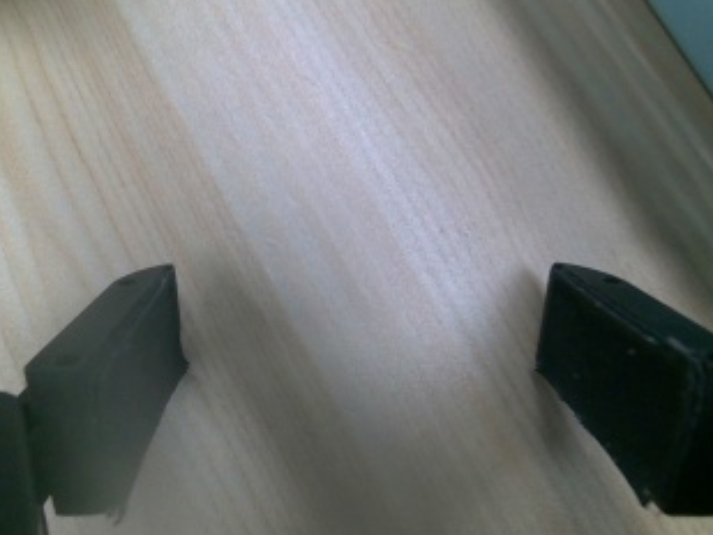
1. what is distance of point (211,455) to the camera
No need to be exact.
10cm
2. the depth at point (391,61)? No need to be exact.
11cm
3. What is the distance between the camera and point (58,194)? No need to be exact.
11cm
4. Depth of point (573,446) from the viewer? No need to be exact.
11cm
